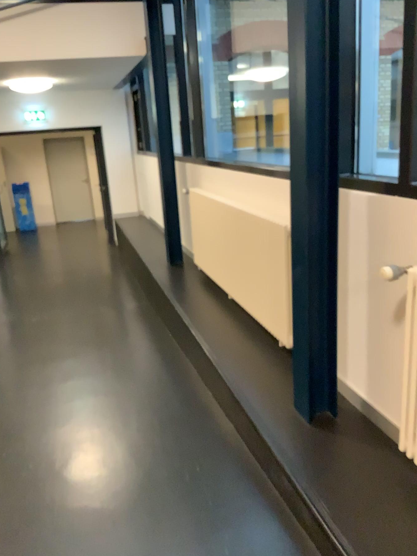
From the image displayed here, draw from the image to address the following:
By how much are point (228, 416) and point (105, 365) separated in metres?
1.37

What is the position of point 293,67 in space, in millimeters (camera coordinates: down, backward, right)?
(-839, -1990, 341)

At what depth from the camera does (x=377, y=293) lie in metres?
2.17

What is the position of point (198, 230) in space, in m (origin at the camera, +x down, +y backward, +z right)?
(-0.44, -4.68, -0.09)

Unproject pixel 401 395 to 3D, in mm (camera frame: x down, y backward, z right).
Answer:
(444, -1893, 726)

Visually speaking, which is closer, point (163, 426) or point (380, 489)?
point (380, 489)

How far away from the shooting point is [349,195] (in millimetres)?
2275

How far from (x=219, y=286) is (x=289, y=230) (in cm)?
213

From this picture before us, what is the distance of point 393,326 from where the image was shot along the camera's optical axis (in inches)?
80.3

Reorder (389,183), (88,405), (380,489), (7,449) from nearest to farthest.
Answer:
(380,489)
(389,183)
(7,449)
(88,405)

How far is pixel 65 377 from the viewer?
3.73 m

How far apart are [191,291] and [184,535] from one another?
2561mm

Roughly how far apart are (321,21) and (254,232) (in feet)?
4.84

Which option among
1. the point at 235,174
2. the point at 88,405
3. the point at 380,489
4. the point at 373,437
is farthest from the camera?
the point at 235,174

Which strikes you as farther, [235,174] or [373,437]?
[235,174]

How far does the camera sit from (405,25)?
5.92ft

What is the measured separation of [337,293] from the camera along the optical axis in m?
2.45

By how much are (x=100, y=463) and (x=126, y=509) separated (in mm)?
430

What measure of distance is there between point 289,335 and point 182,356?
1473 mm

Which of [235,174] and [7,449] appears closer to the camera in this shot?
[7,449]

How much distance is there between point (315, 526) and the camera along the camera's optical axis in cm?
191

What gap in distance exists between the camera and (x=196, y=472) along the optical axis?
2418 millimetres

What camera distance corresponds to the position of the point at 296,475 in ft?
6.74
